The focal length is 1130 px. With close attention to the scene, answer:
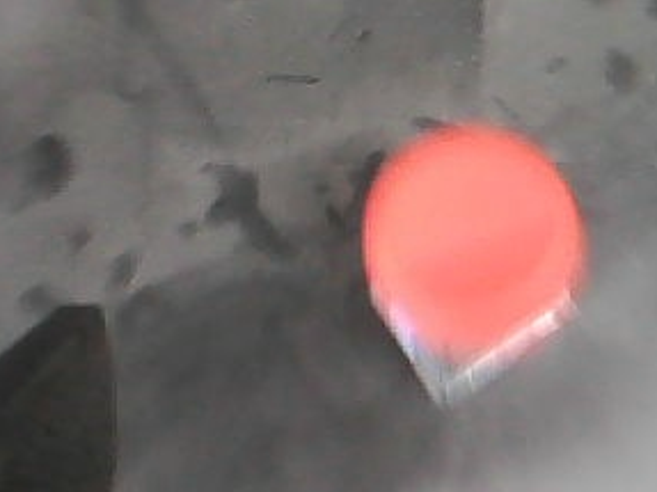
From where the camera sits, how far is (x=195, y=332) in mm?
280

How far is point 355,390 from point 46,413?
0.172m

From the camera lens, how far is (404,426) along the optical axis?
27.0cm

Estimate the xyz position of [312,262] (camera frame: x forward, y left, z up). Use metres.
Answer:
(0.281, 0.004, -0.004)

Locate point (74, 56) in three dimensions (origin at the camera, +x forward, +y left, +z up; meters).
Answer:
(0.300, 0.066, 0.050)

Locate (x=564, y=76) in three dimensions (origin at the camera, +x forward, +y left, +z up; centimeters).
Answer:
(28.4, -6.1, 4.3)

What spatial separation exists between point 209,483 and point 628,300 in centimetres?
10.6

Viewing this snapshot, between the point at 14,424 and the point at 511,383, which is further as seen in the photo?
the point at 511,383

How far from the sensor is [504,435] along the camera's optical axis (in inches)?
10.52

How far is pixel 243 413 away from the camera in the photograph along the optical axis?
0.275 m

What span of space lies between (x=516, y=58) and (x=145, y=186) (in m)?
0.100

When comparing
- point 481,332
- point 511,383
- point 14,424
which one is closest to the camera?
point 14,424

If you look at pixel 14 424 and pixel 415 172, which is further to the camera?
pixel 415 172

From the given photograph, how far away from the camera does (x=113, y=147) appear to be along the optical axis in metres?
0.293

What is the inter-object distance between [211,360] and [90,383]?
16.4 centimetres

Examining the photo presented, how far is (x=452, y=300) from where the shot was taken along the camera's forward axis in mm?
200

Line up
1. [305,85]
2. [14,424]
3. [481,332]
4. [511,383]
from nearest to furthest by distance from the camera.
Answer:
[14,424] → [481,332] → [511,383] → [305,85]

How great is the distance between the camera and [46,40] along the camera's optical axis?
302 mm

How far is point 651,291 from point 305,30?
110 millimetres

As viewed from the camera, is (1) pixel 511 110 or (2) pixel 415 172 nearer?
(2) pixel 415 172

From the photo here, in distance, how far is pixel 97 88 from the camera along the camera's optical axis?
298 mm

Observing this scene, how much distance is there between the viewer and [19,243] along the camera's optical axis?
0.290 m

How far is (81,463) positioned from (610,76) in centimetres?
20.4
